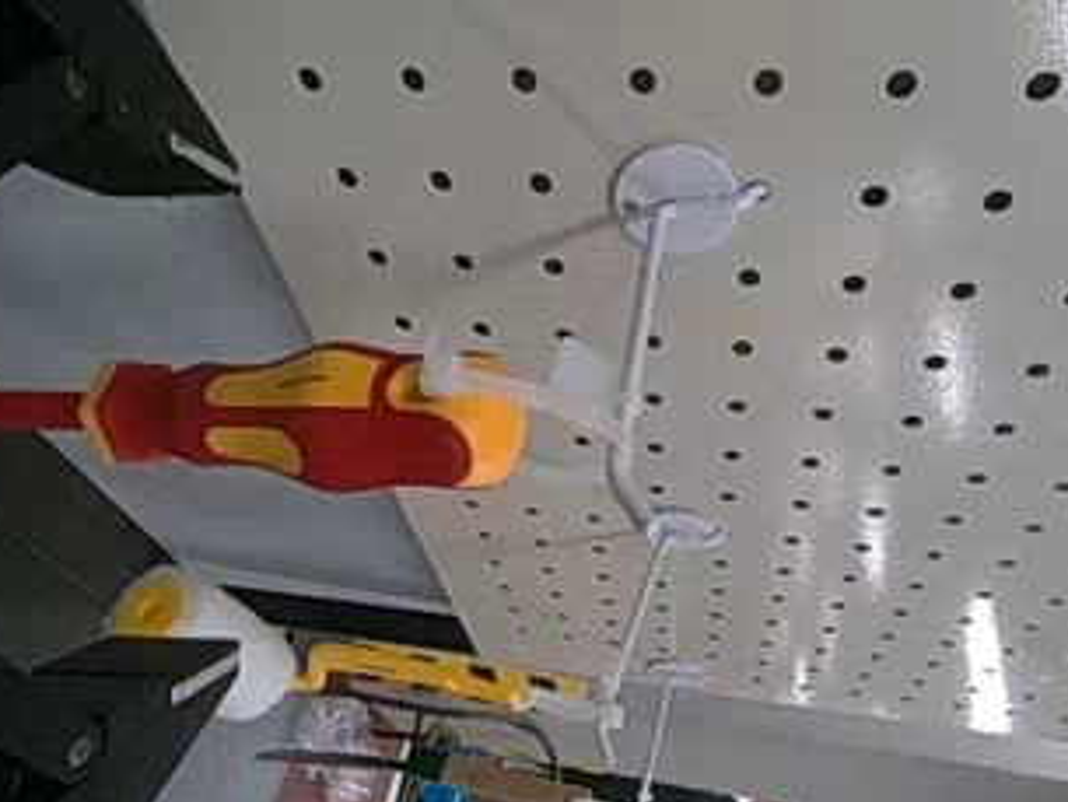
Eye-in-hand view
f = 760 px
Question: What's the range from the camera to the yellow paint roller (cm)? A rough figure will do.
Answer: 29 centimeters

